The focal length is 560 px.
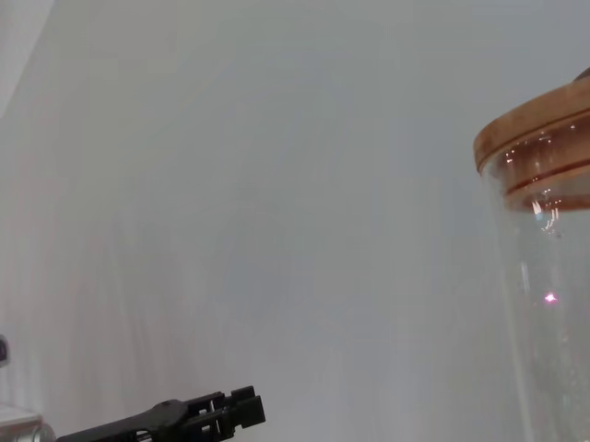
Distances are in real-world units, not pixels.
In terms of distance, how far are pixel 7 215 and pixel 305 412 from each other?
0.833 metres

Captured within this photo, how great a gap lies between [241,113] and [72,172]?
0.408 m

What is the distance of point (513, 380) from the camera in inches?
12.79

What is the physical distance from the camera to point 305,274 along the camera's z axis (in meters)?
0.446

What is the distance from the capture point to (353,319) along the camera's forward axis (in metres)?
0.409

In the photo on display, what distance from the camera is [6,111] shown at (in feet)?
3.463

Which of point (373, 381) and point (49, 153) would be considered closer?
point (373, 381)

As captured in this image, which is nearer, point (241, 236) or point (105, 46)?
point (241, 236)

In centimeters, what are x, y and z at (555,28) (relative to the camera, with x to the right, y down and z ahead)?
(13.9, -10.6, 30.8)

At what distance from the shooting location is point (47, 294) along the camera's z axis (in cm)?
89.2

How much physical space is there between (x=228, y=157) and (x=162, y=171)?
0.411 feet

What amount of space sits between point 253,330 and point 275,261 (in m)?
0.067

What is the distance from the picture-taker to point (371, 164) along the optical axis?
15.73 inches

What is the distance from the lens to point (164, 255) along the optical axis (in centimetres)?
61.7

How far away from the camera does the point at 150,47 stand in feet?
2.105

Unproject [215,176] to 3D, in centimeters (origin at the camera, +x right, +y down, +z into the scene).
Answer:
(-8.4, -4.5, 54.4)

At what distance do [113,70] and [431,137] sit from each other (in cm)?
49.8

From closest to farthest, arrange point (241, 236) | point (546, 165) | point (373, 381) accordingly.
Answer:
point (546, 165) < point (373, 381) < point (241, 236)

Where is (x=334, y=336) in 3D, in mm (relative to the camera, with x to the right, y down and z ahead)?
(25, 86, 423)

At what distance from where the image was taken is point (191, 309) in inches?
22.53

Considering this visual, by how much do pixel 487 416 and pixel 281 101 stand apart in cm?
28.7

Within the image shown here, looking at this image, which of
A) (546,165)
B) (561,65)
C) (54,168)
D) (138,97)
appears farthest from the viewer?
(54,168)

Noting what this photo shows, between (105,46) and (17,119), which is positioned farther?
(17,119)
